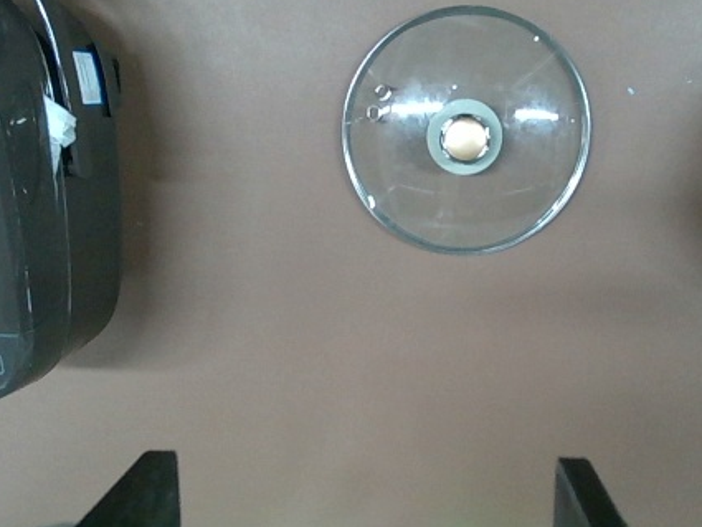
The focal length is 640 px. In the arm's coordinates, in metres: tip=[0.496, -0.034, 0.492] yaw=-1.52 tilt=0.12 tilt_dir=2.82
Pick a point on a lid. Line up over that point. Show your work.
Lid: at (468, 128)
Spot straight below the gripper: (419, 212)
Error right in the picture: about 0.046 m
Error up in the picture: about 0.085 m
Picture right, in the arm's axes = (cos(yaw), sin(yaw)) = (cos(-1.52), sin(-1.52)) = (0.051, -0.999)
Picture up, in the arm's axes = (-sin(yaw), cos(yaw)) = (0.999, 0.051)
Move = error right * picture right + error up * picture up = 0.046 * (0.051, -0.999) + 0.085 * (0.999, 0.051) = (0.087, -0.042) m
Target = tip + move = (0.496, -0.034) + (0.087, -0.042) = (0.583, -0.076) m
Distance to move = sqrt(0.087^2 + (-0.042)^2) = 0.097 m
Lined up already (within 0.02 m)? 0.097 >= 0.02, so no
